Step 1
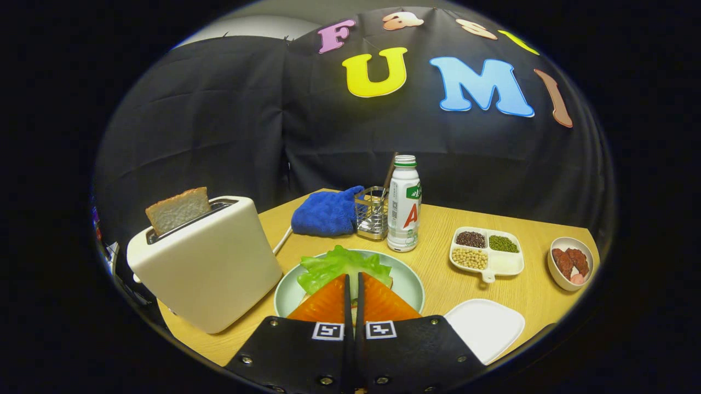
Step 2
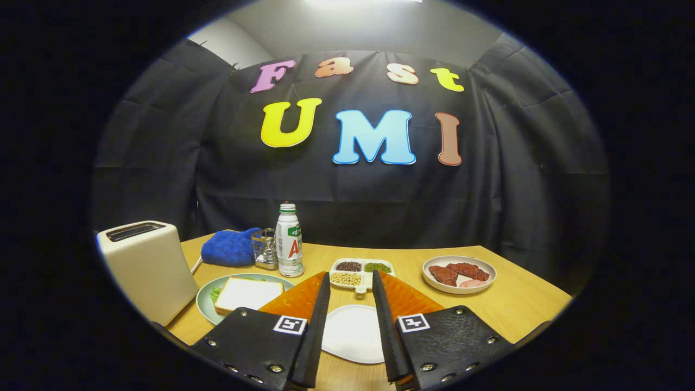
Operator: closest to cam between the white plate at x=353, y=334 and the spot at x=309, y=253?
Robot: The white plate at x=353, y=334.
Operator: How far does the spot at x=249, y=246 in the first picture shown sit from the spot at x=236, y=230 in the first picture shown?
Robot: 3.4 cm.
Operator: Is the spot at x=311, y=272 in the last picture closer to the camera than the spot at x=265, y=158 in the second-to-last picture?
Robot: Yes.
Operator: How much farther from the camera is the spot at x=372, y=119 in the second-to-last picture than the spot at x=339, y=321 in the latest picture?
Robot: 39.4 cm.
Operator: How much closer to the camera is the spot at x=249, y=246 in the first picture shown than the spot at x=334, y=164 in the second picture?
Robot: 51.0 cm.
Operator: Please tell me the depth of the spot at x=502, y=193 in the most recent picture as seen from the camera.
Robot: 65.8 cm.
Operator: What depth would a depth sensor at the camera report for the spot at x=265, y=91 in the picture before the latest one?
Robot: 72.0 cm.
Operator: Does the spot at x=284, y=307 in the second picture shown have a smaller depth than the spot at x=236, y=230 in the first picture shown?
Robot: Yes.
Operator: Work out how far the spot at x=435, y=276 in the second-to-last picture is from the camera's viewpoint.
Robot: 24.9 cm.
